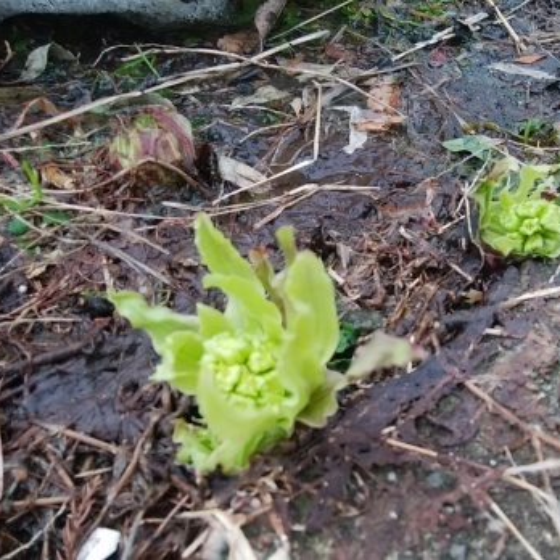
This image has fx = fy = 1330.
In the real world, how wide is the green butterbur sprout located at (255, 350) in millimetres? around 76 millimeters
